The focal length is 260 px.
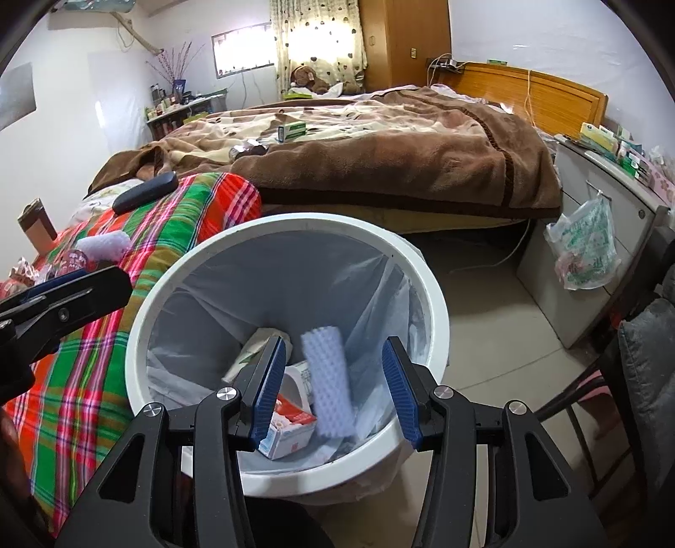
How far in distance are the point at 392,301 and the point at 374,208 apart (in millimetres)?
445

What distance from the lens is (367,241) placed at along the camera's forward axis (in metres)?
0.226

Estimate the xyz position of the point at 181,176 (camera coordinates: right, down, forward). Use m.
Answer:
(-0.388, -0.268, 0.557)

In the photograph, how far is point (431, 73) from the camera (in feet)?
4.388

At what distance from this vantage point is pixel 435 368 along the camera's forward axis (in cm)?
12.7

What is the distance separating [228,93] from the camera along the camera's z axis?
1979 mm

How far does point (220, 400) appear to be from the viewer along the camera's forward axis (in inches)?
2.79

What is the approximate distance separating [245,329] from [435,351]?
0.732 feet

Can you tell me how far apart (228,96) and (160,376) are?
281.6 cm

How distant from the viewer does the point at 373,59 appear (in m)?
1.625

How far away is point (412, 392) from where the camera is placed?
78mm

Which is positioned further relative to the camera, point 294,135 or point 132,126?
point 132,126

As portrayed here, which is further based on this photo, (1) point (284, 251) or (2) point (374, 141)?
(2) point (374, 141)

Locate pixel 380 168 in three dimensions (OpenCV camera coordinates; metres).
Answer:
(0.115, -0.257, 0.554)

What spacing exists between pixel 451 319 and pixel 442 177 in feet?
1.392

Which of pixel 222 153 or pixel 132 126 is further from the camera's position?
pixel 132 126

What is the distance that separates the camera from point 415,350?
0.173 meters

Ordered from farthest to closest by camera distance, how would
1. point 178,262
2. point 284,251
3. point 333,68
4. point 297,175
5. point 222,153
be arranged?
point 333,68 → point 222,153 → point 297,175 → point 284,251 → point 178,262

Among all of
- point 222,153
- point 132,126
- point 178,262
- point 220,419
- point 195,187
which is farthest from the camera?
point 132,126

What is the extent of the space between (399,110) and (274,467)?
1329 mm

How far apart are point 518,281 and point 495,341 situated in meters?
0.326

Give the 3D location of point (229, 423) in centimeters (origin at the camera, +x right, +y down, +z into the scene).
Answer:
(-3.1, 4.4, 6.6)

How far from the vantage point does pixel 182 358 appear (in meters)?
0.207
